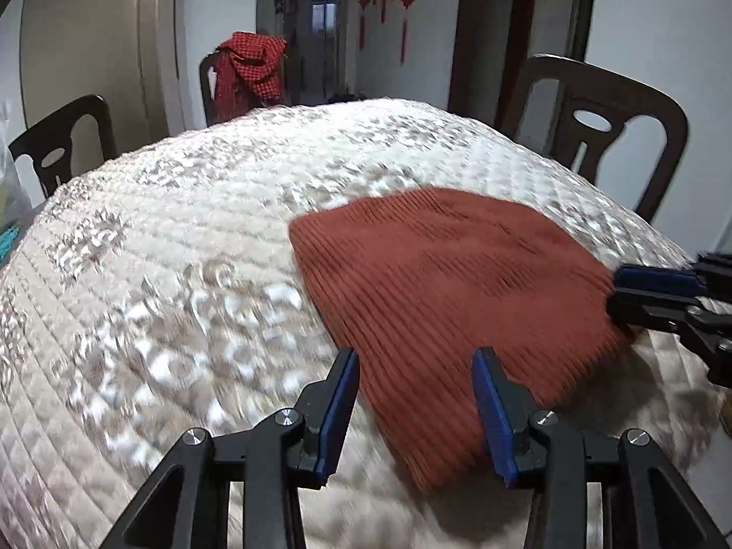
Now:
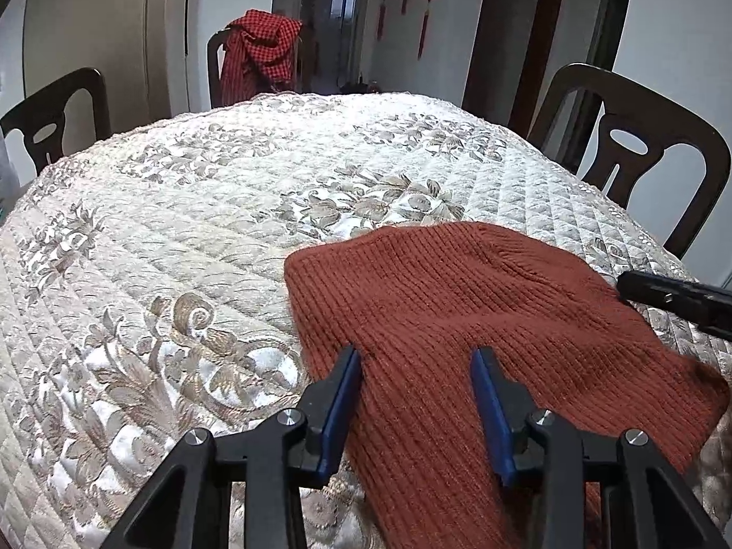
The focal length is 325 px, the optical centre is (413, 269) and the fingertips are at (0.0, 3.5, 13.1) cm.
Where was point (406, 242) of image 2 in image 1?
[380, 205]
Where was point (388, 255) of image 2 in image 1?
[366, 214]
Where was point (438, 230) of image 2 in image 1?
[408, 196]
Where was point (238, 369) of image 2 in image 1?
[256, 302]
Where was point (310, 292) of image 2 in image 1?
[311, 243]
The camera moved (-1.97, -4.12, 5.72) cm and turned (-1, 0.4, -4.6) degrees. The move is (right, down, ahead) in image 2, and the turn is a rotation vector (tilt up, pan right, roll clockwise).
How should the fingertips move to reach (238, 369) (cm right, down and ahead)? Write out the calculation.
In image 1: (256, 302)
Lens distortion: too large to triangulate
Depth by eye ≈ 14.3 cm
Right of the camera ≈ -8.9 cm
Down from the camera ≈ 5.1 cm
Offset = (right, down, depth) − fingertips = (-8.9, 5.1, 14.3) − (0.0, 3.5, 13.1) = (-8.9, 1.6, 1.2) cm
Would closing now pinch that exact spot? no
